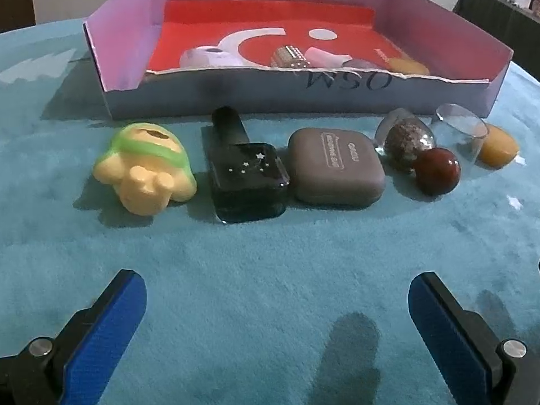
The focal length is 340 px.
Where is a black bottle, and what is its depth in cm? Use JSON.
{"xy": [248, 174], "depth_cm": 15.3}
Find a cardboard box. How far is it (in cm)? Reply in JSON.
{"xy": [468, 64], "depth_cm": 28.1}
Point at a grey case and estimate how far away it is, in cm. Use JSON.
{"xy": [335, 167], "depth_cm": 16.5}
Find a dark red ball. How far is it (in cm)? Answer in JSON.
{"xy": [437, 167], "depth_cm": 17.3}
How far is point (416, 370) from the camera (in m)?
0.108
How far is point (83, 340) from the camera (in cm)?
7.0
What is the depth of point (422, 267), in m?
0.145
